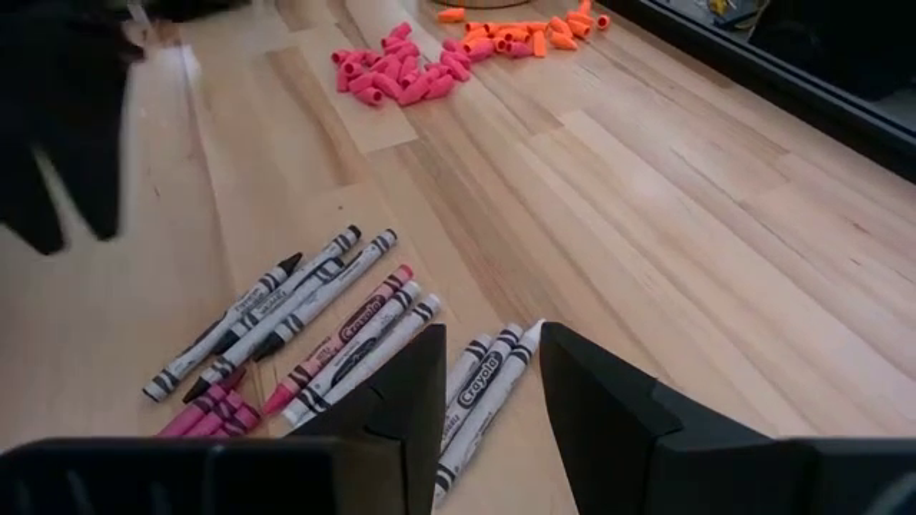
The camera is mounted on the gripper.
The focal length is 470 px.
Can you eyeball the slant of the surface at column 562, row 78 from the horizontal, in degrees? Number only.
0

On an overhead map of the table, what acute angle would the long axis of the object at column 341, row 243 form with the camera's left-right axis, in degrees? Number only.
56

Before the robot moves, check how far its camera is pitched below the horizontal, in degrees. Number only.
49

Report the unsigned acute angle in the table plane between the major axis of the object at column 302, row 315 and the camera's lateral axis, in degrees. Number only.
58

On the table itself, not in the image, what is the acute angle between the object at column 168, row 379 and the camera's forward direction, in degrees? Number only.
27

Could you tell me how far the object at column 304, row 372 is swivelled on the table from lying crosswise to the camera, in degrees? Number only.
56

